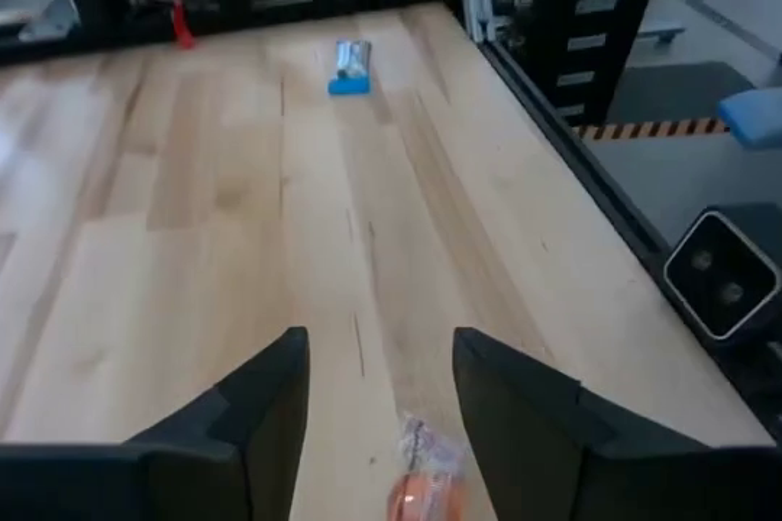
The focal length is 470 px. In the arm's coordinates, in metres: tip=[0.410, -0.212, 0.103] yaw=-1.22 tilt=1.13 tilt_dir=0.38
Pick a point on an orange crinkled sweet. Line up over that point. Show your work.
Orange crinkled sweet: at (420, 489)
Going straight down, the gripper lands at: (381, 497)
Offset right in the picture: about 0.016 m
Offset up in the picture: about 0.002 m
Picture right, in the arm's axes = (cos(yaw), sin(yaw)) = (cos(-1.22), sin(-1.22)) = (0.344, -0.939)
Picture up, in the arm's axes = (-sin(yaw), cos(yaw)) = (0.939, 0.344)
Move = offset right * picture right + offset up * picture up = 0.016 * (0.344, -0.939) + 0.002 * (0.939, 0.344) = (0.007, -0.014) m
Target = tip + move = (0.410, -0.212) + (0.007, -0.014) = (0.417, -0.226) m
Distance to move = sqrt(0.007^2 + (-0.014)^2) = 0.016 m
Lined up before moving (within 0.02 m)? 0.016 < 0.02, so yes
